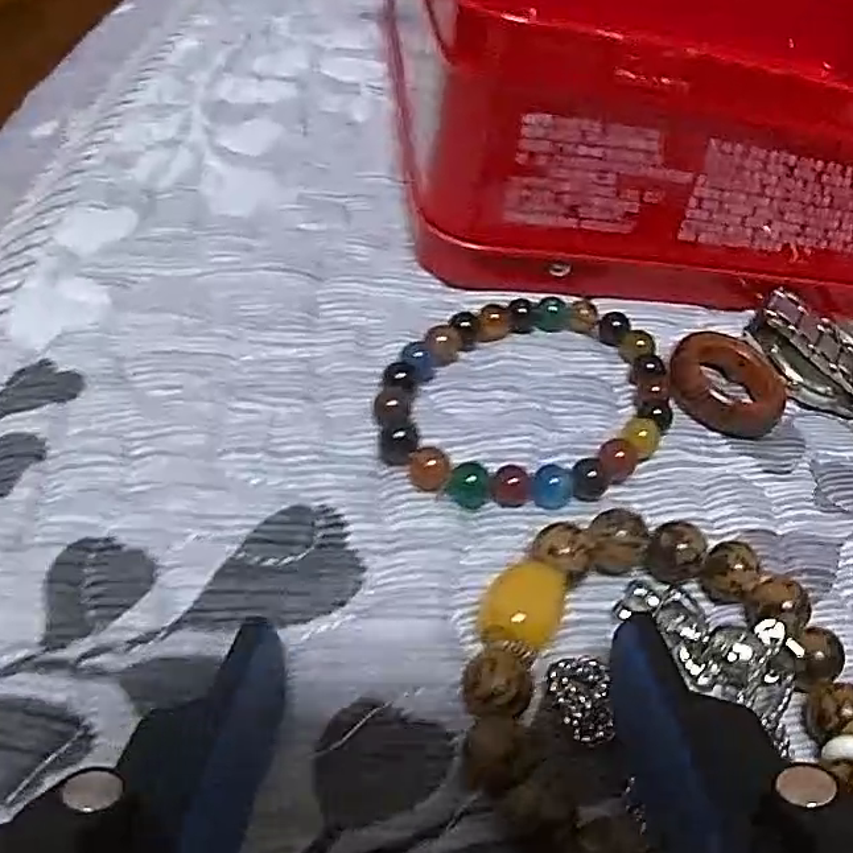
Operator: In this image, is the big amber bead at (523, 606) narrower than 30 mm? Write 1 for yes and 0 for no.
Robot: 1
Operator: Which is farther out, the red tin box at (641, 99) or the big amber bead at (523, 606)? Use a full sentence.
Robot: Looking at the red tin box at (641, 99) and the big amber bead at (523, 606), the one further back is the red tin box.
Operator: Give me the direct distance from the big amber bead at (523, 606) to the red tin box at (641, 99). No need to be exact. Use a full sentence.
Robot: In the real scene, the big amber bead at (523, 606) and the red tin box at (641, 99) are separated by 108 mm, point to point.
